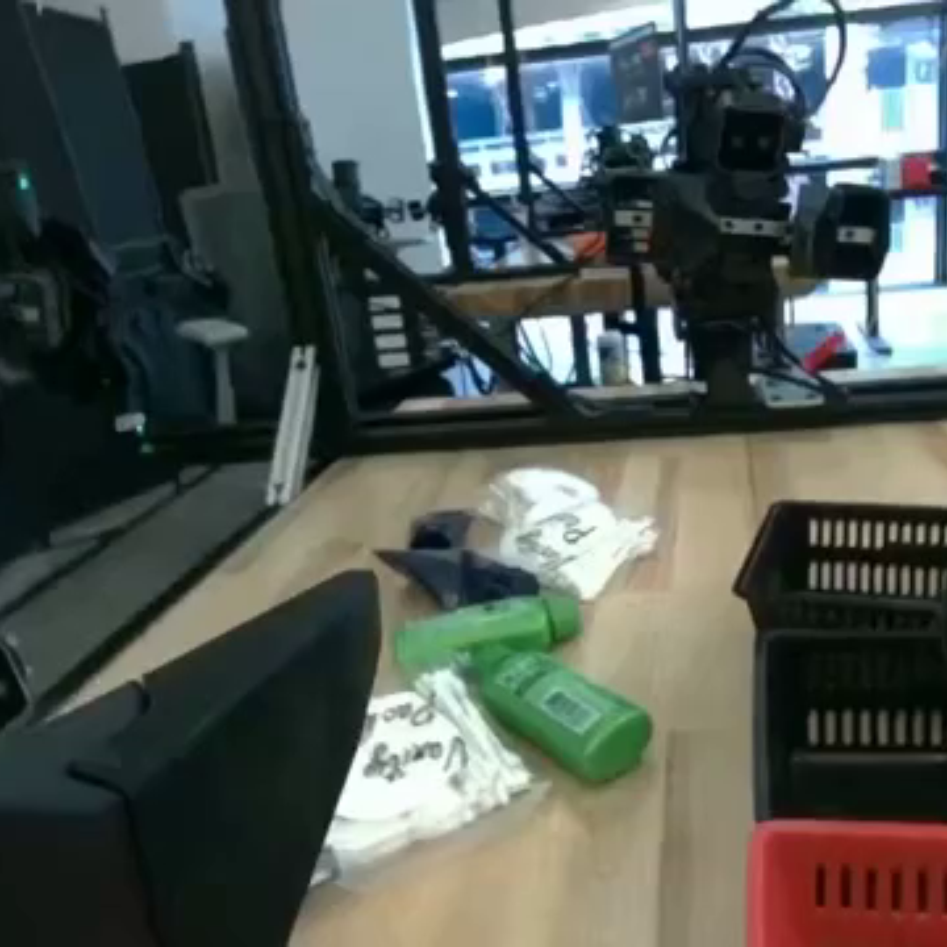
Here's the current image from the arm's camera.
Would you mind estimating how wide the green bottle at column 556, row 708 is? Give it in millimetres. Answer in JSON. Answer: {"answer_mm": 35}
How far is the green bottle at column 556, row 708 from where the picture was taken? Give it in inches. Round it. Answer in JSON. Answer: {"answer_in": 14}
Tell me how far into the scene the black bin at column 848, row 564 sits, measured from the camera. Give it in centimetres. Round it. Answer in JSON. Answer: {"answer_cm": 45}
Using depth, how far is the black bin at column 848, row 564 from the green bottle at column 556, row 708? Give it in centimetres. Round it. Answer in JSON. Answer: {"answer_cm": 18}
